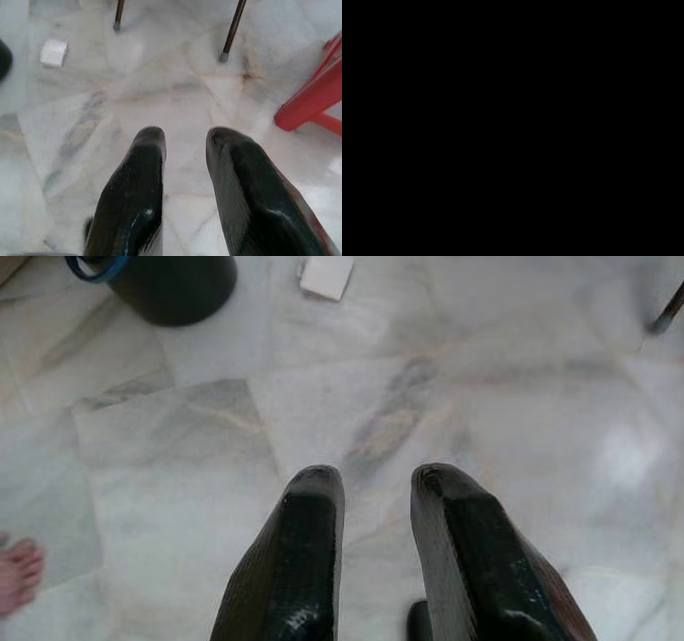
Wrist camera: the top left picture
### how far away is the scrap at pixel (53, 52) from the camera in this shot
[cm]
90.6 cm.

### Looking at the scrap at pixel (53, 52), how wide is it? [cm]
10.0 cm.

